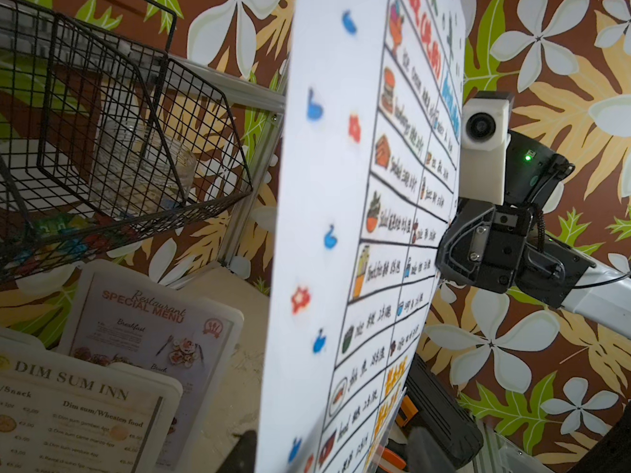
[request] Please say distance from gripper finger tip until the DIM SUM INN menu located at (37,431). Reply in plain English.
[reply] 11.4 inches, roughly.
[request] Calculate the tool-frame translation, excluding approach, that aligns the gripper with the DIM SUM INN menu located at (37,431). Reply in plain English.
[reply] You'd move 9.3 inches left and 5.3 inches down.
